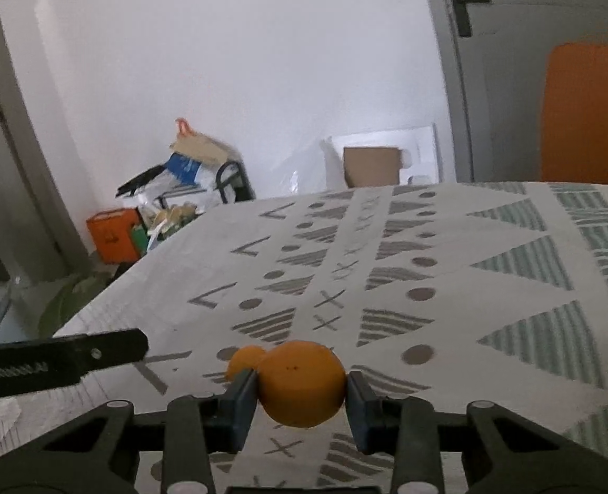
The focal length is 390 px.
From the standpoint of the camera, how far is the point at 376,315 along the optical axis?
0.828 ft

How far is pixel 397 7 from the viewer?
51.23 inches

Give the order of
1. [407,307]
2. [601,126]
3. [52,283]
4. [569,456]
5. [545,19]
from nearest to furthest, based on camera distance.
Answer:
1. [569,456]
2. [407,307]
3. [601,126]
4. [545,19]
5. [52,283]

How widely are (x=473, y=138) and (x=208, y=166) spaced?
1171mm

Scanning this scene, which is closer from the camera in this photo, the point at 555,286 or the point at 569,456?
the point at 569,456

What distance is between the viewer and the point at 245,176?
193.0 cm

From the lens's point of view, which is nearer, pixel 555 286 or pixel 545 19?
pixel 555 286

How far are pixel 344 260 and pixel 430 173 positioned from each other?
54.16 inches

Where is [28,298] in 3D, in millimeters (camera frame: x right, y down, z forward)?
(-1933, 310, 2250)

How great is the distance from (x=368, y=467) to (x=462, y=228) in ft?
0.75

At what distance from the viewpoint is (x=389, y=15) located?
4.358 feet

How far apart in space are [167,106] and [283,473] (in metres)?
2.04

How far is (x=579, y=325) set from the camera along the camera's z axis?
193 millimetres

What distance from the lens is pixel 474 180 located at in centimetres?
152.6

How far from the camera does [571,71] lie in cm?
48.3

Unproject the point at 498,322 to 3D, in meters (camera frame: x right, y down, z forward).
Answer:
(0.118, 0.044, 0.214)

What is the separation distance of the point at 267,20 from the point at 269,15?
0.098 feet

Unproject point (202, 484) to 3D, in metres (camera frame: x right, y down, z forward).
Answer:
(-0.017, 0.039, 0.055)

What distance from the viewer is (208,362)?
255 mm

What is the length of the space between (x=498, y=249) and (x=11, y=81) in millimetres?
2765

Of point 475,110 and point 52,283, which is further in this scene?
point 52,283

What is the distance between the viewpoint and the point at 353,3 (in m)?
1.35

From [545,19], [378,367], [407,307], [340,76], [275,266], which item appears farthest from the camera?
[340,76]
